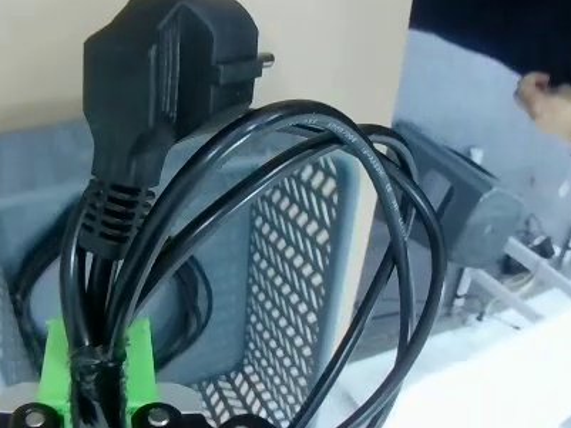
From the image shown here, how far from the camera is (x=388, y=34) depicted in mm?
335

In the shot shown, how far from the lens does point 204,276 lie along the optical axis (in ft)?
1.257

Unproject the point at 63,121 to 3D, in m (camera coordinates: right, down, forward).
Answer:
(-0.152, -0.064, 0.332)

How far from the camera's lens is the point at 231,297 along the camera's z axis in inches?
16.00

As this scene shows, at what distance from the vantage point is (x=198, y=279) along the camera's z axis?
37.8cm

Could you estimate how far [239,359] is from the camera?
434 mm

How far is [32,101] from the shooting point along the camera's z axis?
0.323m

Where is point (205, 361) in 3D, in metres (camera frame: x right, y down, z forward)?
(-0.066, 0.125, 0.423)

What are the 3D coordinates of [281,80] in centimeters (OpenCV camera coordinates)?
(-0.2, -9.0, 34.0)

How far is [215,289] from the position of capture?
39.8 centimetres

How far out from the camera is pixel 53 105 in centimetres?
32.6

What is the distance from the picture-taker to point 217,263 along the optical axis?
15.32 inches
